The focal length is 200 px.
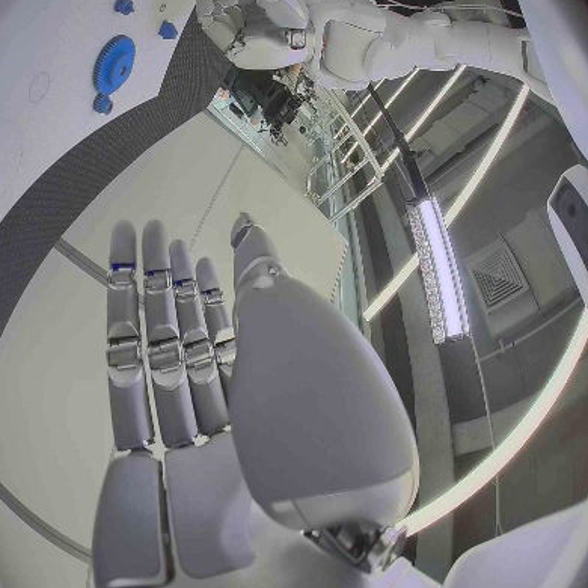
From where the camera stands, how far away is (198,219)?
1.043 metres

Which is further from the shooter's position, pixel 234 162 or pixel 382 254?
pixel 382 254

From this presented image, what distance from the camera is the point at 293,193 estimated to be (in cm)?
128.3

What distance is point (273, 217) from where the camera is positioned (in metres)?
1.247

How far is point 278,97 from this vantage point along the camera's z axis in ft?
4.929

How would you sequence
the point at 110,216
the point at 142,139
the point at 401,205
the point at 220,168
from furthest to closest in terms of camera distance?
1. the point at 401,205
2. the point at 220,168
3. the point at 110,216
4. the point at 142,139

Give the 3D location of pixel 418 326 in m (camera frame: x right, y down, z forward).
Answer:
(1.357, 0.266, 2.004)

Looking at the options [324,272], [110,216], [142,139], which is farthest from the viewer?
[324,272]

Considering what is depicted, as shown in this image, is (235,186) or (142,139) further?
(235,186)

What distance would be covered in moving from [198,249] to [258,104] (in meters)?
1.309

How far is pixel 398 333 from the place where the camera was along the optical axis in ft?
7.046

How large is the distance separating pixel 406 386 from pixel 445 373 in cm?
41.6

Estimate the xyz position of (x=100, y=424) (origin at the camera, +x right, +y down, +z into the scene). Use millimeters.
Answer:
(-931, 511, 622)

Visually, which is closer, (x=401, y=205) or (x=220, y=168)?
(x=220, y=168)

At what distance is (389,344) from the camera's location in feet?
7.173

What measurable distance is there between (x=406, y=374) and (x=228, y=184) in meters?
2.118

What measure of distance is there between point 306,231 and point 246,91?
122.0 cm

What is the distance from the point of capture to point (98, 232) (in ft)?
2.452

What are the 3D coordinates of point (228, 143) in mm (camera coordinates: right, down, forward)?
(-382, -744, 1086)

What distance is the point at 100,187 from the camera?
0.237 m

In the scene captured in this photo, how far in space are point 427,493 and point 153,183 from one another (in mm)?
2791

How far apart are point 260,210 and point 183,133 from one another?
0.611 meters

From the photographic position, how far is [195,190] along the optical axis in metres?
1.023
